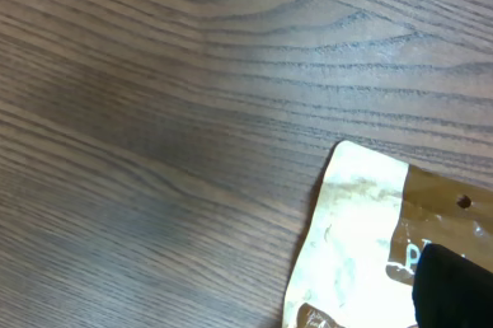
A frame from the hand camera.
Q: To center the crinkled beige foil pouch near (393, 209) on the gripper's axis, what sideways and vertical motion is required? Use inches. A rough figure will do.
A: In the end effector's frame, pointing the fingers straight at the crinkled beige foil pouch near (393, 209) calls for a shift of 5 inches right and 3 inches down.
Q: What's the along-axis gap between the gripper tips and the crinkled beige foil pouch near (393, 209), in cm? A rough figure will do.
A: 13 centimetres in the pointing direction.
